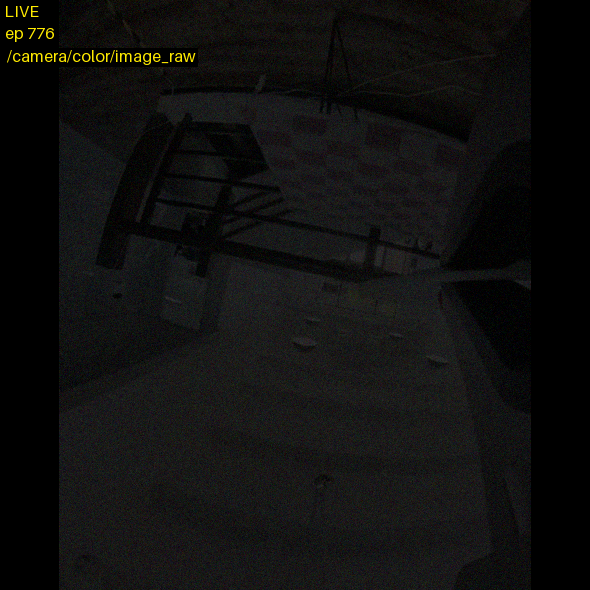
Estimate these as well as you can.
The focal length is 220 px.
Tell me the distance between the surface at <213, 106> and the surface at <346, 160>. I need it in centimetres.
126 cm
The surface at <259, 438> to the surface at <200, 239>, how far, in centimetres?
321 cm
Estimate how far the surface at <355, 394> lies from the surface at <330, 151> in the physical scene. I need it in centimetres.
519 cm
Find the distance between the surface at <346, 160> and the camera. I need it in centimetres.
50 cm
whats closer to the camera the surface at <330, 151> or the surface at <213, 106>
the surface at <330, 151>
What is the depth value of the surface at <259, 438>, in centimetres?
317 cm
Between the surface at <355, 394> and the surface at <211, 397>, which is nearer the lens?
the surface at <211, 397>
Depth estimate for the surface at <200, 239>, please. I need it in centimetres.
121 cm
